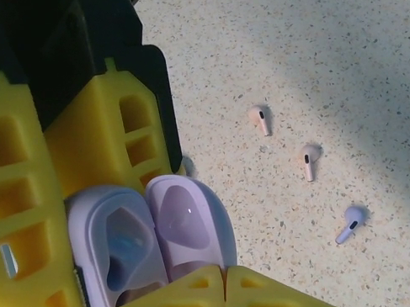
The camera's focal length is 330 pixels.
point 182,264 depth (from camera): 3.6 in
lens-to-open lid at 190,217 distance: 3.5 in
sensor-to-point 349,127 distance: 11.6 in
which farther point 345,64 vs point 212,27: Point 212,27
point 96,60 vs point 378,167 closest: Point 96,60
